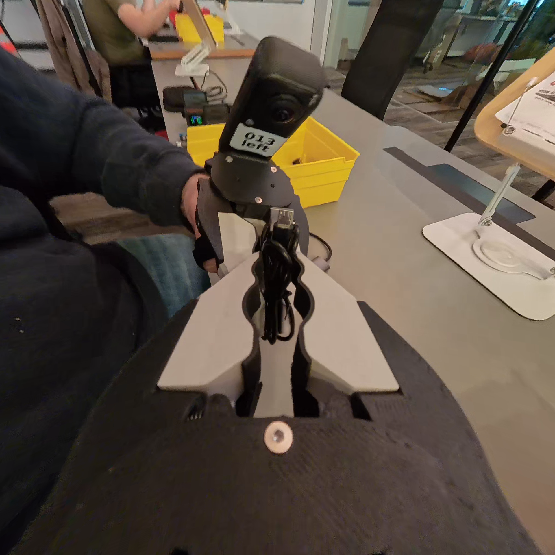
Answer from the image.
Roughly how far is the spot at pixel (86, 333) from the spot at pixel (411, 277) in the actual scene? 0.438 metres
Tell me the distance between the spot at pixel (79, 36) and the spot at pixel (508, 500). 2.191 metres
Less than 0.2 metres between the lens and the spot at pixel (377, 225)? no
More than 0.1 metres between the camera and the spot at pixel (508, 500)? yes
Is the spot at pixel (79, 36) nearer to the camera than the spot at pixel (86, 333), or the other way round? the spot at pixel (86, 333)
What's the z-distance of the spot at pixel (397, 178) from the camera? 0.587 metres
